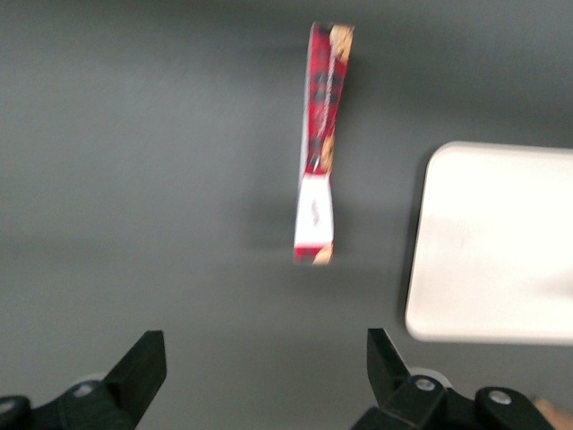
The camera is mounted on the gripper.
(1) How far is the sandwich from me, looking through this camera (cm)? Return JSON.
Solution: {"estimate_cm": null}
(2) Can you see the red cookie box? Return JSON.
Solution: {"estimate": true}
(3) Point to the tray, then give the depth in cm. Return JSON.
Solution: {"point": [493, 241], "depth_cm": 46.2}
